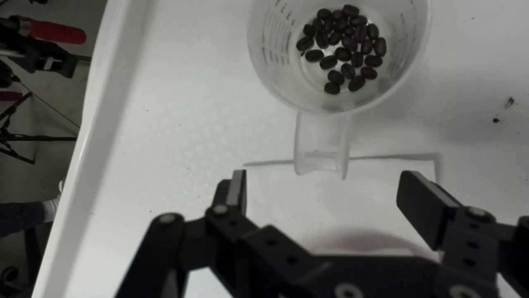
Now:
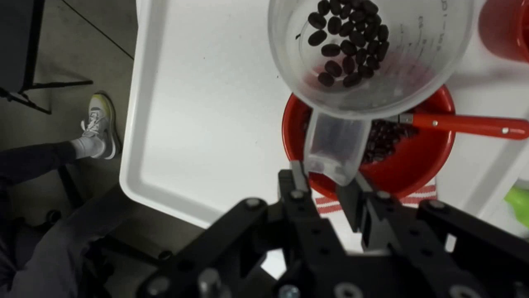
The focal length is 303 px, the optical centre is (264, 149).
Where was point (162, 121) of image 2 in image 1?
[92, 271]
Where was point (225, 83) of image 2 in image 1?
hidden
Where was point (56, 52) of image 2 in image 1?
[53, 105]
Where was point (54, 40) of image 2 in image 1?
[53, 93]
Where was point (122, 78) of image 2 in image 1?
hidden
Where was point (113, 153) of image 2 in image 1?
hidden
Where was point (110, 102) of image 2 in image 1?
hidden
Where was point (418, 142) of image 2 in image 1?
out of view
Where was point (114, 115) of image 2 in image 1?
hidden
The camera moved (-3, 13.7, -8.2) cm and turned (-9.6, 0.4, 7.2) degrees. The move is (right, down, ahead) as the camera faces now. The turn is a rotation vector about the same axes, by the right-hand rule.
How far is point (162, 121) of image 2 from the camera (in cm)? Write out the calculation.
Match in image 1: (92, 271)
Lens distortion: small
Without the rotation = (92, 271) rotated by (9.6, -0.4, -7.2) degrees = (112, 235)
Shift in y = 235 - 121 = 114 px
Pixels from centre = 235 - 149 = 86 px
Depth = (focal length * move down - pixels from centre * move ahead) / shift = (303 * 13.7 - 86 * (-8.2)) / 114 = (4151.1 - (-705.2)) / 114 = 4856.3 / 114 = 42.6 cm
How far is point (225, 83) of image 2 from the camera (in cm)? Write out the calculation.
Match in image 1: hidden, so can't triangulate
Depth ~ 38.8 cm
